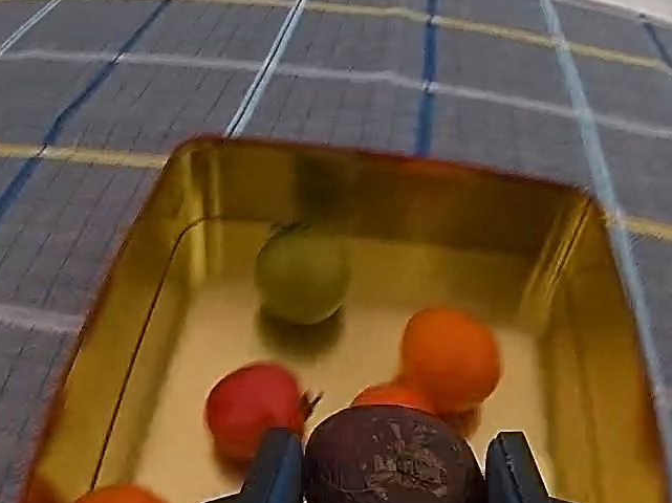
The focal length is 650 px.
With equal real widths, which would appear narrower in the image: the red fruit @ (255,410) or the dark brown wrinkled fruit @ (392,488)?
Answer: the red fruit
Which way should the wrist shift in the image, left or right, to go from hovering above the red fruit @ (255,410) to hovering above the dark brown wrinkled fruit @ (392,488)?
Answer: right
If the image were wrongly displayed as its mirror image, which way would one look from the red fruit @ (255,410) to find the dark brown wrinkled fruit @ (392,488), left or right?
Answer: left
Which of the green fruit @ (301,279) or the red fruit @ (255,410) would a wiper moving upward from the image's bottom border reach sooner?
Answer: the red fruit
